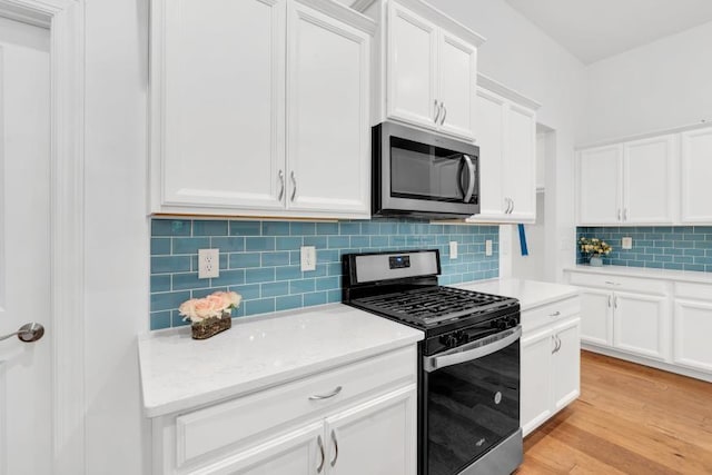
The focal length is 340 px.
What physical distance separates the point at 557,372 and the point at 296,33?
2453 millimetres

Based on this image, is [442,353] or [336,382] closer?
[336,382]

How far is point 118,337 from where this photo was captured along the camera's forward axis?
1.26 meters

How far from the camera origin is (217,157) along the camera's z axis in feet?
3.95

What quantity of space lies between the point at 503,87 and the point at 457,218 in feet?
3.16

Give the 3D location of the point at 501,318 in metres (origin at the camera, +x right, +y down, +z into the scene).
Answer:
(0.74, 0.42, 1.71)

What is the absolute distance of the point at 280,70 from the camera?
1.33m

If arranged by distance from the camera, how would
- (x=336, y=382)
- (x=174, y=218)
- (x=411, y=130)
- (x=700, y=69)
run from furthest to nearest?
1. (x=700, y=69)
2. (x=411, y=130)
3. (x=174, y=218)
4. (x=336, y=382)

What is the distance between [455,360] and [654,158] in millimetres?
3413

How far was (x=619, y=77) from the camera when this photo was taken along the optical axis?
3.90 meters

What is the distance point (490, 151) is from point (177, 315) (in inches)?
79.3

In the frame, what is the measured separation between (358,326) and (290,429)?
50cm

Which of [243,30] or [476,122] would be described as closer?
[243,30]

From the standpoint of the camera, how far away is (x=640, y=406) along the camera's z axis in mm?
2523

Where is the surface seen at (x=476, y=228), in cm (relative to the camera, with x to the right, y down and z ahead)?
(95, -7, 264)

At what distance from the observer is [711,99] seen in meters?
3.27

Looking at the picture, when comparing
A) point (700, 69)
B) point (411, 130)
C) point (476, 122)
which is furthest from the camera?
point (700, 69)

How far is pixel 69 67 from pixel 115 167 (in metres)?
0.36

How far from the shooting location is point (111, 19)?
4.06 ft

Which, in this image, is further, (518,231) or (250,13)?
(518,231)

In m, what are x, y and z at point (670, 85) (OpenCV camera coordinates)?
(3.31, -1.61, 3.53)

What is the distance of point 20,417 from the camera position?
1173mm

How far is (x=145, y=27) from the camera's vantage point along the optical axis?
1301 mm
